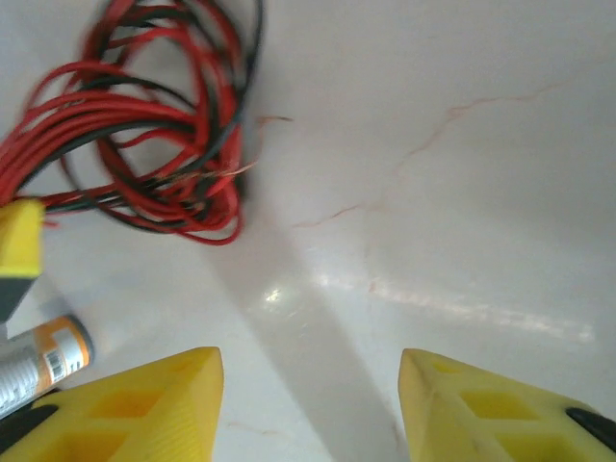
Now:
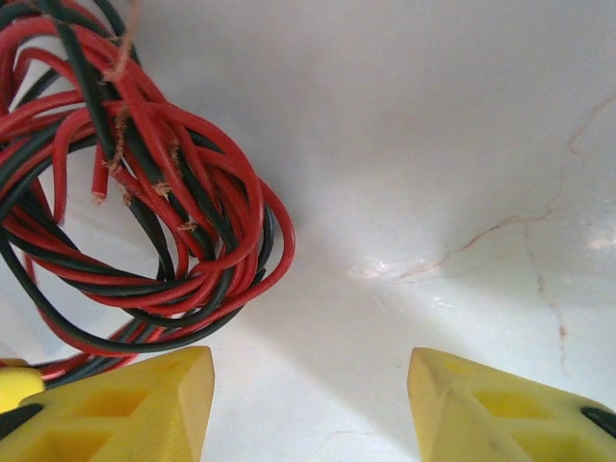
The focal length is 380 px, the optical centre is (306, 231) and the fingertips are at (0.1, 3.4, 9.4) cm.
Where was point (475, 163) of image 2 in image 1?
[350, 165]
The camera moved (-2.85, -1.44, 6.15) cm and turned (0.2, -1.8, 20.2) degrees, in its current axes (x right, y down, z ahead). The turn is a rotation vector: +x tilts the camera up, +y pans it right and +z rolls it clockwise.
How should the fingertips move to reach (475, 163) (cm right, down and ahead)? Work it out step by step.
Match in image 1: (350, 165)
Lens distortion: small
Corrected for the turn = (350, 165) rotated by (-0.2, 1.8, -20.2) degrees = (336, 153)
Shift in x = 336 - 475 = -139 px
Pixels from centre = 336 - 306 = 30 px
Depth = (focal length · move right - pixels from centre · move ahead) / shift = (380 · (-2.85) - 30 · 6.15) / (-139) = (-1083 - 184.5) / (-139) = -1267.5 / (-139) = 9.1 cm
Right of the camera = (x - centre x) · depth / focal length = (475 - 306) · 9.1 / 380 = 4.0 cm
Down from the camera = (y - centre y) · depth / focal length = (163 - 231) · 9.1 / 380 = -1.6 cm
Offset = (right, down, depth) - fingertips = (4.0, -1.6, 9.1) - (0.1, 3.4, 9.4) = (3.9, -5.0, -0.3) cm
Between the fingers? no
